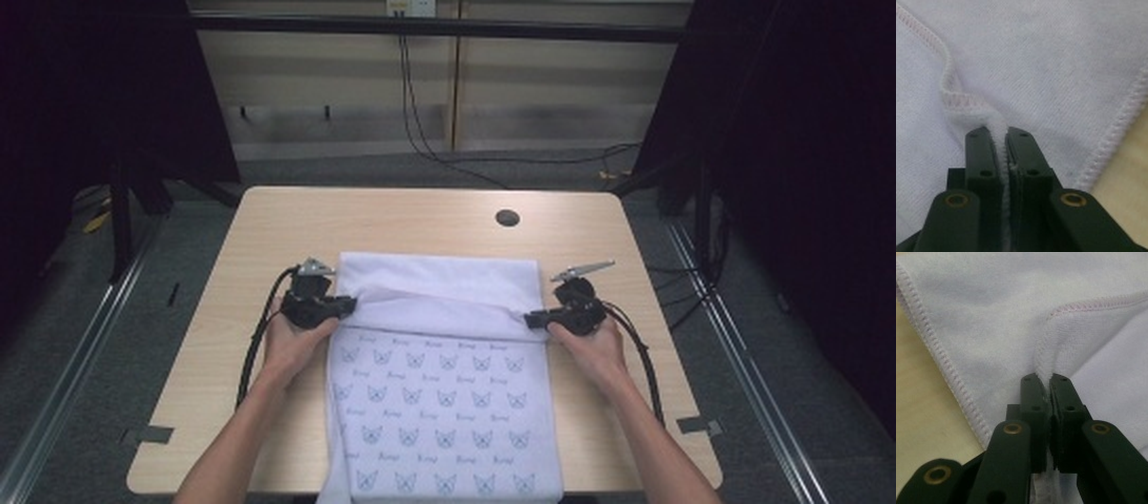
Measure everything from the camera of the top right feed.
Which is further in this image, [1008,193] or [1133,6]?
[1133,6]

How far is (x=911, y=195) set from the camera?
11.2 centimetres

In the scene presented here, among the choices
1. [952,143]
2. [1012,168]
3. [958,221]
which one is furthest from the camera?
[952,143]

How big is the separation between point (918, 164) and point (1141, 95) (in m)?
0.09

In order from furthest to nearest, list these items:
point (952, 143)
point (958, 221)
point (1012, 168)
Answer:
1. point (952, 143)
2. point (1012, 168)
3. point (958, 221)

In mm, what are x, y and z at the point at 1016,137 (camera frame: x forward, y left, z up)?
(98, 2, -4)

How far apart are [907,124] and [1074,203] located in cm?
8.9

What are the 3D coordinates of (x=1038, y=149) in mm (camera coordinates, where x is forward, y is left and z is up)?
(91, -4, -7)

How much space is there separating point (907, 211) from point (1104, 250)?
80mm

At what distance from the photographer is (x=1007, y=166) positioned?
0.09 meters

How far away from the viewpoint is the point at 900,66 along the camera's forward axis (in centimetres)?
15.1

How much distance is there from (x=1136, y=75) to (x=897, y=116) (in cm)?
10.0

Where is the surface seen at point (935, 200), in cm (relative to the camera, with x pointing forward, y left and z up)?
(6.7, 2.0, -1.7)

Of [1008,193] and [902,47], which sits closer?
[1008,193]

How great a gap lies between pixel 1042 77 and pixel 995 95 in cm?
2.1

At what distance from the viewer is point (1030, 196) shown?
0.08m

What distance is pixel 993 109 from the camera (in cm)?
11.7

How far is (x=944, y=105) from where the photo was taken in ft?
0.40

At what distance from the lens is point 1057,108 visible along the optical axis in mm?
117

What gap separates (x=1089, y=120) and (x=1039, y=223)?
0.04m

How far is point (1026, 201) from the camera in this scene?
78mm

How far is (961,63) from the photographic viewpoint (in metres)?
0.14
